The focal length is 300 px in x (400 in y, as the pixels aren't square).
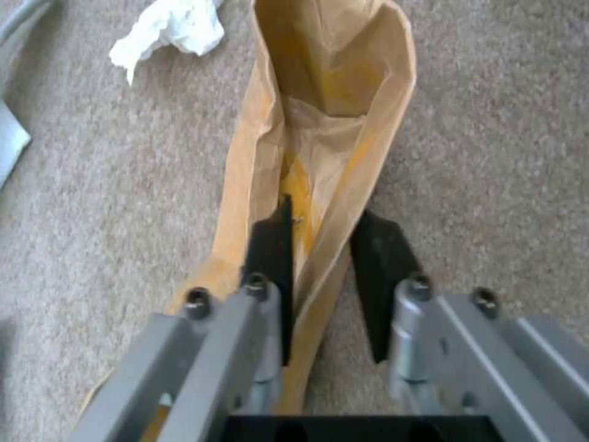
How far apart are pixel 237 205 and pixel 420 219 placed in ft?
0.337

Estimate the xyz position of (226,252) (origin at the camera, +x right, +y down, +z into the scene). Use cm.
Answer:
(-4.2, 1.4, 18.3)

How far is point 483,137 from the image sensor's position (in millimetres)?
157

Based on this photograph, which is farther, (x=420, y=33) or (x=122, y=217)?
(x=122, y=217)

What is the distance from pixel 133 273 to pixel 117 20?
22.0cm

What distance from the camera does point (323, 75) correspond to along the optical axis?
0.148 m

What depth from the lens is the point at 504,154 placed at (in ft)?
0.496

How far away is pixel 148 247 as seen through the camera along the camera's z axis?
8.81 inches

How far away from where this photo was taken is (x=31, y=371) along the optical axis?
0.236m

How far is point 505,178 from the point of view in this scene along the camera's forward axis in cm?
14.9

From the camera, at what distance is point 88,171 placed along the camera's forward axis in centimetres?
27.2

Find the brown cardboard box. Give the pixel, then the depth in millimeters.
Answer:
(325,123), 168 millimeters

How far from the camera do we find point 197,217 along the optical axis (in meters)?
0.214

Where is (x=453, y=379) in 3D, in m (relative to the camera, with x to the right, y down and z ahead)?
(0.037, 0.028, 0.070)

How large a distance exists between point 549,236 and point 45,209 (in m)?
0.381

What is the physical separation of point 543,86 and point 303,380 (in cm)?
16.6

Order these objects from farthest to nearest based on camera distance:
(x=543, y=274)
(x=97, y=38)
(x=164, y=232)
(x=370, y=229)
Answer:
(x=97, y=38) → (x=164, y=232) → (x=543, y=274) → (x=370, y=229)

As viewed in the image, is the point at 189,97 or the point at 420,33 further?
the point at 189,97
